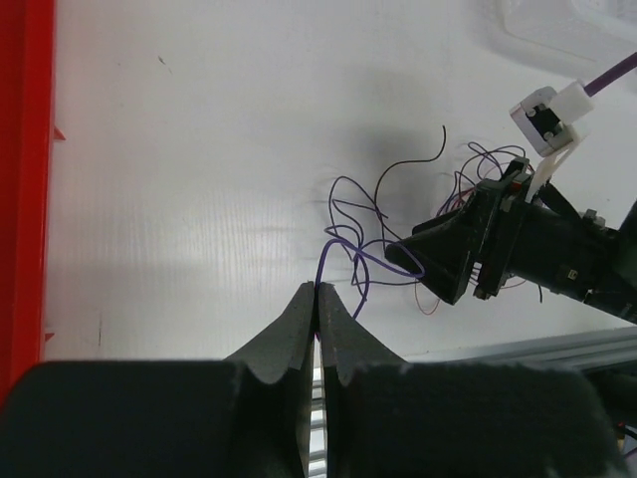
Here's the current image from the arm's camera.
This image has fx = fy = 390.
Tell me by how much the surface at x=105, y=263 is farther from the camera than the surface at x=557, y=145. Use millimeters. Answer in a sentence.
The range offset of the surface at x=105, y=263 beyond the surface at x=557, y=145 is 76 millimetres.
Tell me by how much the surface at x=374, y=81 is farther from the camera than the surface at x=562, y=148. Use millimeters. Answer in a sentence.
The range offset of the surface at x=374, y=81 beyond the surface at x=562, y=148 is 158 millimetres.
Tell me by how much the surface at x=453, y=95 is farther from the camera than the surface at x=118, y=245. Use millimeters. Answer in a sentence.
The range offset of the surface at x=453, y=95 beyond the surface at x=118, y=245 is 113 millimetres.
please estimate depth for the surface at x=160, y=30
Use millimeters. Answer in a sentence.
The camera depth at the surface at x=160, y=30 is 324 millimetres.
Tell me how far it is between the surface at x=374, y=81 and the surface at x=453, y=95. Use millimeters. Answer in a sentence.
From the surface at x=374, y=81 to the surface at x=453, y=95 it is 102 millimetres.
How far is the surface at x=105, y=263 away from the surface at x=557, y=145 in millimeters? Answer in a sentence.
The segment joining the surface at x=105, y=263 and the surface at x=557, y=145 has a length of 341 millimetres.
